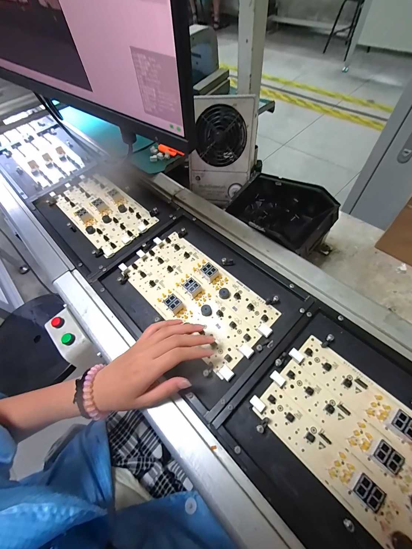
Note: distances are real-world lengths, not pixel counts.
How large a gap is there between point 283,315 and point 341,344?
0.276 feet

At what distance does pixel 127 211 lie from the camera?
0.52 m

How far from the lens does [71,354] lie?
14.04 inches

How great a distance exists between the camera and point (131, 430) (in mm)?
469

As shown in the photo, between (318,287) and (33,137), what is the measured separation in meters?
0.92

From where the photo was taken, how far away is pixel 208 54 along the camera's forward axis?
2.632 feet

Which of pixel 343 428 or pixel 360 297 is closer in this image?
pixel 343 428

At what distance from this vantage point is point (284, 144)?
1851 millimetres

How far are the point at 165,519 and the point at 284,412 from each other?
259mm

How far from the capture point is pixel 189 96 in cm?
22.8

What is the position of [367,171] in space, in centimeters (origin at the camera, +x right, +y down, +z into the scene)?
(43.0, -27.4, 62.3)

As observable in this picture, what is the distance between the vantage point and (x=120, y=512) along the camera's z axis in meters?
0.34

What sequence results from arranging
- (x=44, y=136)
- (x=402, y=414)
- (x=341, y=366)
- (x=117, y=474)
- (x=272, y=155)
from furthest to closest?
(x=272, y=155), (x=44, y=136), (x=117, y=474), (x=341, y=366), (x=402, y=414)

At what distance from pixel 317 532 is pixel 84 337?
0.36m

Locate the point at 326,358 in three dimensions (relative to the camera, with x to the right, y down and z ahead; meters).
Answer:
(0.163, 0.115, 0.317)

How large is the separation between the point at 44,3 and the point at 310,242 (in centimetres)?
45.5

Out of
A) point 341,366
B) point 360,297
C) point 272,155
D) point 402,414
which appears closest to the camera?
point 402,414

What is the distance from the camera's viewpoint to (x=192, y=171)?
1.777ft

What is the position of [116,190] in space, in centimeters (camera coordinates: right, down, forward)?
(-20.4, -19.1, 53.4)

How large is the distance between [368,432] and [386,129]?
63.1 cm

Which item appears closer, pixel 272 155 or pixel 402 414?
pixel 402 414

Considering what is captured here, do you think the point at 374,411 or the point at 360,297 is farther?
the point at 360,297

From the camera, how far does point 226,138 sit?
1.615 ft
